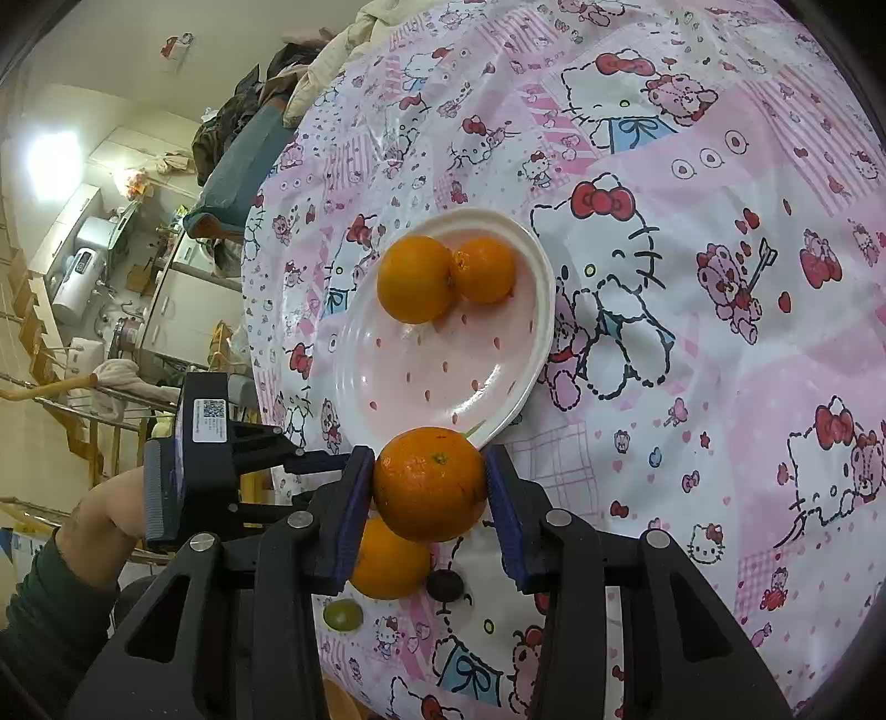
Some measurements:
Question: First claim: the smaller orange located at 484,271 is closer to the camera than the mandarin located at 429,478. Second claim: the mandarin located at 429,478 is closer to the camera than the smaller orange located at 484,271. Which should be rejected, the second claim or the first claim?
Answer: the first claim

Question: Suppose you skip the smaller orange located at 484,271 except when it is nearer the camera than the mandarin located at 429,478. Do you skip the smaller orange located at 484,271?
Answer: yes

